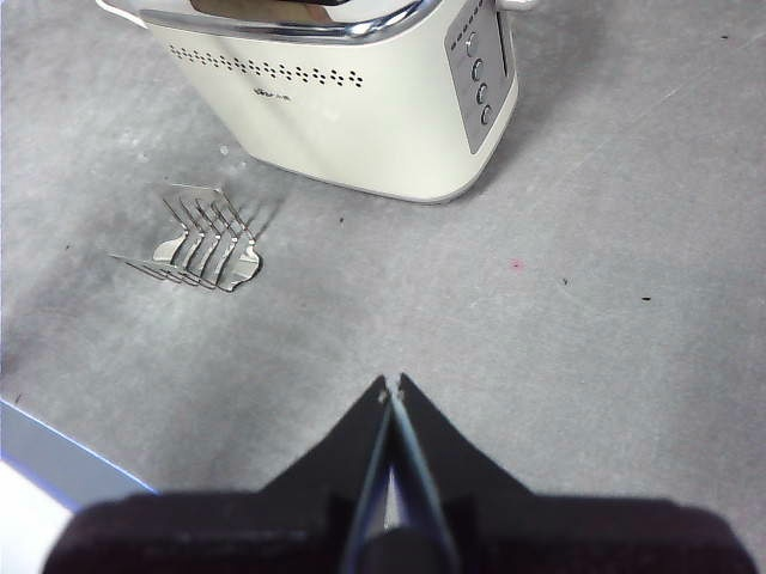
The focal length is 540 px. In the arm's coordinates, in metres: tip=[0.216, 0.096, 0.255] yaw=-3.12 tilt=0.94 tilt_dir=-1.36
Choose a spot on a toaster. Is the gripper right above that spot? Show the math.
Toaster: at (360, 108)
Going straight down, the gripper lands at: (488, 539)
Gap right in the picture: about -0.051 m
Gap up in the picture: about 0.240 m
Picture right, in the arm's axes = (cos(yaw), sin(yaw)) = (cos(-3.12), sin(-3.12)) = (-1.000, -0.022)
Picture up, in the arm's axes = (-sin(yaw), cos(yaw)) = (0.022, -1.000)
Move = gap right * picture right + gap up * picture up = -0.051 * (-1.000, -0.022) + 0.240 * (0.022, -1.000) = (0.056, -0.239) m
Target = tip + move = (0.216, 0.096) + (0.056, -0.239) = (0.272, -0.143) m
Distance to move = sqrt(0.056^2 + (-0.239)^2) = 0.245 m
Lined up (within 0.02 m)? 0.245 >= 0.02, so no
